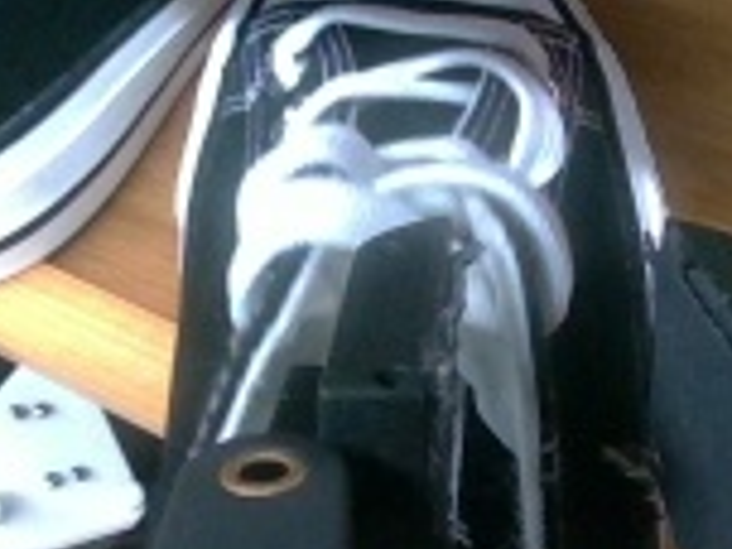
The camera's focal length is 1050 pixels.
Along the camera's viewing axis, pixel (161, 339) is 8.4 inches out.
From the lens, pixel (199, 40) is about 9.4 inches away.
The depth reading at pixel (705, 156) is 8.9 inches.
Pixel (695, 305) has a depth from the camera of 3.5 inches.
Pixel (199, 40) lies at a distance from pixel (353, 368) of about 6.9 inches.
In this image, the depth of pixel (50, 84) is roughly 8.3 inches.
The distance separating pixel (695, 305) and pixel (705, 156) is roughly 5.8 inches.
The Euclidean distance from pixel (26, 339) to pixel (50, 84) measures 2.0 inches.
